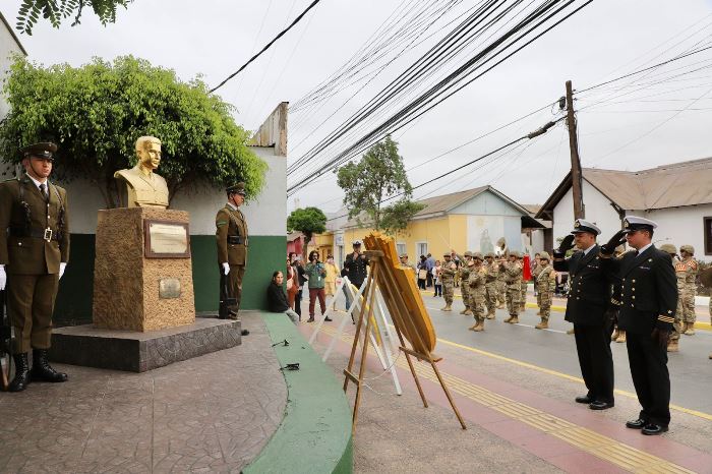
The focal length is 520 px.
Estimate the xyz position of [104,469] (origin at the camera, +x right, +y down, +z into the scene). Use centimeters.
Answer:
(-126, 116, 257)

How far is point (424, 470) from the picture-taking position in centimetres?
356

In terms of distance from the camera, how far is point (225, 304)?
7191 mm

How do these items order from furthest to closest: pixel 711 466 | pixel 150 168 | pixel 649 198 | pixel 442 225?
1. pixel 442 225
2. pixel 649 198
3. pixel 150 168
4. pixel 711 466

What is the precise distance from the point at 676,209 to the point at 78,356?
81.7 feet

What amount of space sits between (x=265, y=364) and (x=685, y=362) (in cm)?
636

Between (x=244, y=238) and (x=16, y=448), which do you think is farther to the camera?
(x=244, y=238)

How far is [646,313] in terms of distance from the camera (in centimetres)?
459

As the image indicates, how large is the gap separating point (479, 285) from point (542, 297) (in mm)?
1561

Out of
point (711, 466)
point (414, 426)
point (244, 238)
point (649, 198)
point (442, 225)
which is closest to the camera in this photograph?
point (711, 466)

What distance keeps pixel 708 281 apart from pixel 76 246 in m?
9.31

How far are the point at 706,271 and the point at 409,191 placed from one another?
2500 centimetres

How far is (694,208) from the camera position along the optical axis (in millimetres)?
22344

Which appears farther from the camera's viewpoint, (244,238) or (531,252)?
(531,252)

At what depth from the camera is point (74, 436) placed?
3.02 meters

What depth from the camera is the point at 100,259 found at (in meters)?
5.56

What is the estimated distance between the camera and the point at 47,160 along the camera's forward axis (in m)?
4.39

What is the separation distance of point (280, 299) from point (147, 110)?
4174mm

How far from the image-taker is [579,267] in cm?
553

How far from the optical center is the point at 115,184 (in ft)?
30.0

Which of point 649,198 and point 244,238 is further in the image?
point 649,198

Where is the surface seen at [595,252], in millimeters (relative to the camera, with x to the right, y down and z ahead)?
(2517, 166, 5426)

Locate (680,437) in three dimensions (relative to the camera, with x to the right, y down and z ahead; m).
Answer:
(2.71, 1.68, 4.31)
